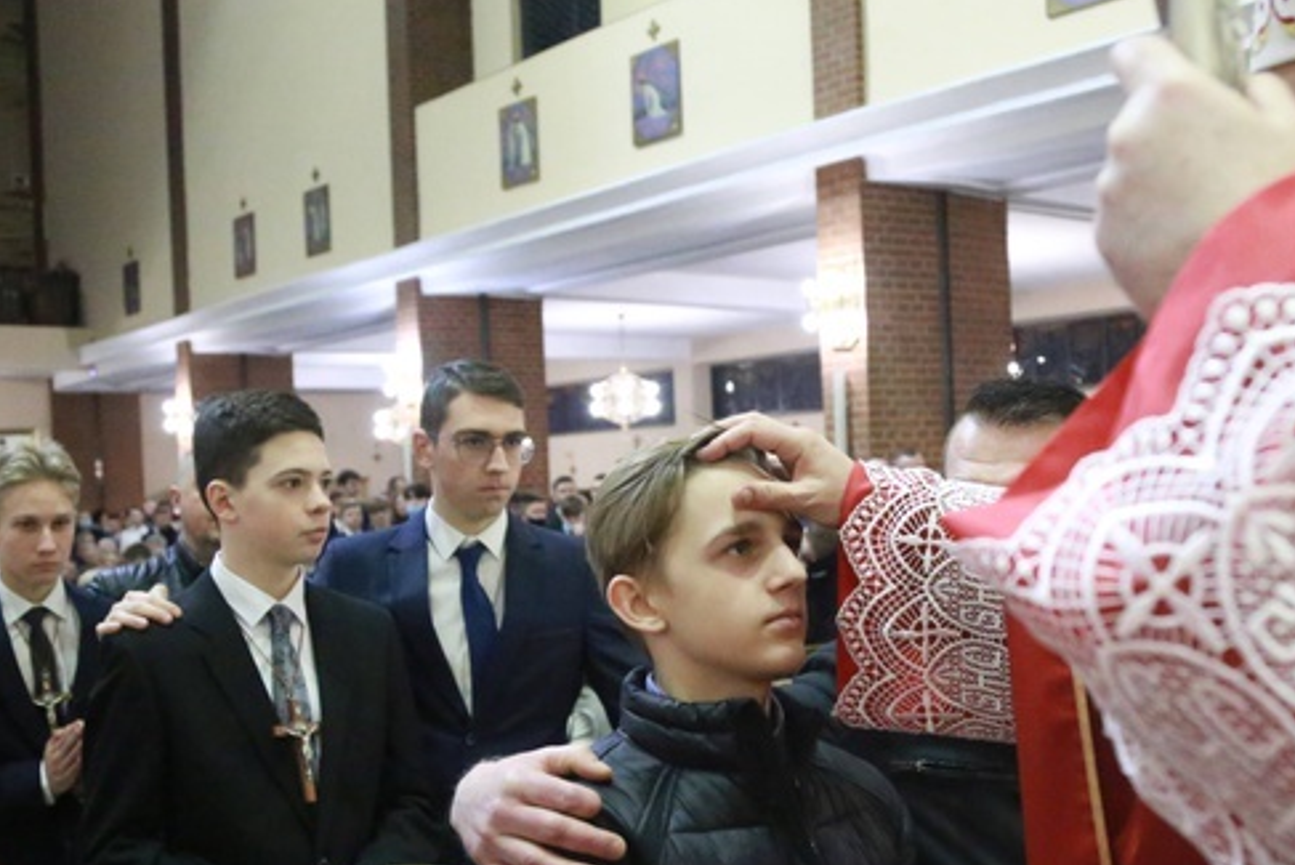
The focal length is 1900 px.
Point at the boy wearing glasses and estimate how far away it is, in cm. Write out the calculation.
Position in the image: (487, 589)
Endpoints: (440, 371), (519, 749)
Apparent size = sqrt((519 - 440)^2 + (749 - 371)^2) = 386 px
Physical size: about 62.5 cm
Distance from the camera = focal length * physical size / apparent size = 1900 * 62.5 / 386 = 307.6 cm
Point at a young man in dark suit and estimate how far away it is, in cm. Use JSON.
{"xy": [27, 709], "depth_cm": 285.1}
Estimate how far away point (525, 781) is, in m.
1.62
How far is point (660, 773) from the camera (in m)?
1.70
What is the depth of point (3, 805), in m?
2.74
